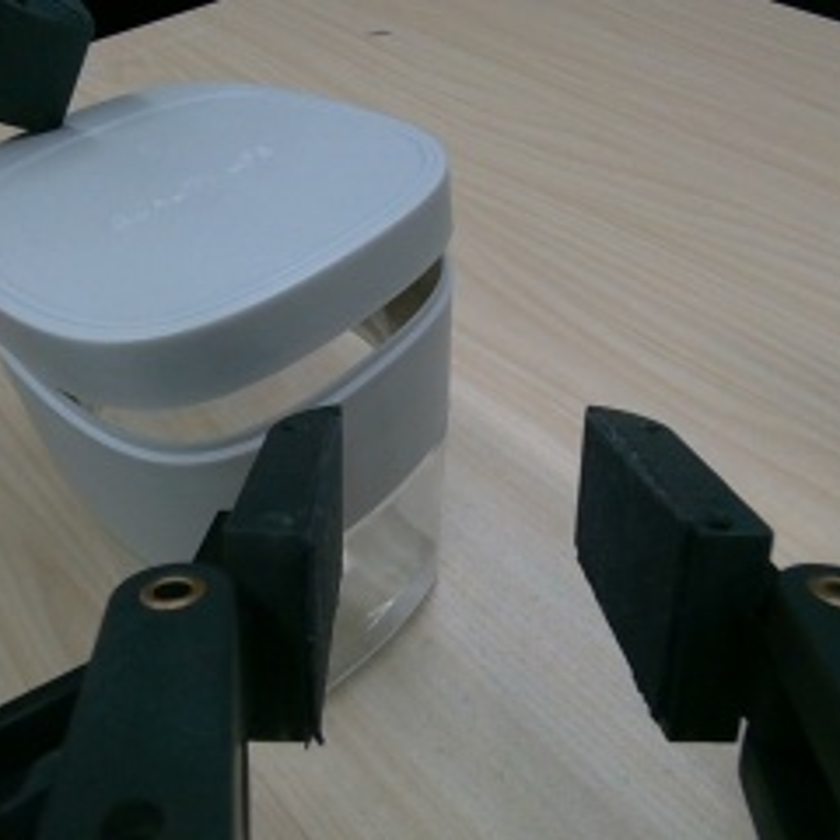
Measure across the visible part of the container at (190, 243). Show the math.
Actual size ≈ 13.6 cm
Opposite edges: (128, 96), (421, 601)
Apparent size = sqrt((421 - 128)^2 + (601 - 96)^2) = 584 px
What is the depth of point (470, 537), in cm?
21.9
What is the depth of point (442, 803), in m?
0.172
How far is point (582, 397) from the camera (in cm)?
25.5
